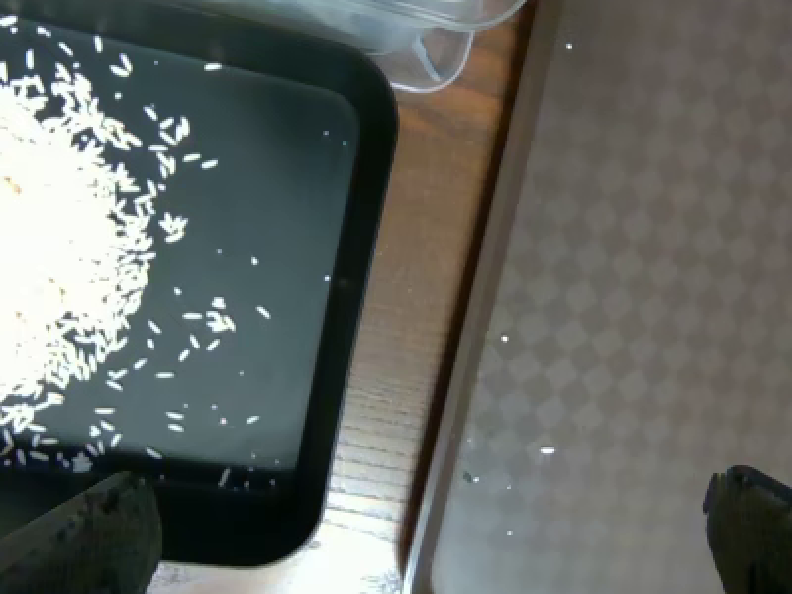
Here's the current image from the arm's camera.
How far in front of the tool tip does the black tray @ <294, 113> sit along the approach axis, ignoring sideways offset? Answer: Something like 18.0 centimeters.
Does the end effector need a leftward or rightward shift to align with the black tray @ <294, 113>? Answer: Left, I think.
